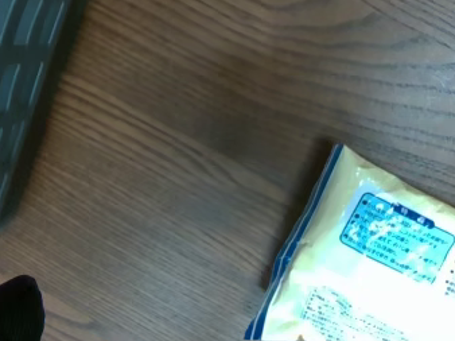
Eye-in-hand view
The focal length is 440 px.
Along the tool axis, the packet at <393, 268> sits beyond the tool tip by 134mm.
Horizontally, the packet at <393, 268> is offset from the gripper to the right.
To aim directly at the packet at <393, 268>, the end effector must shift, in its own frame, down.
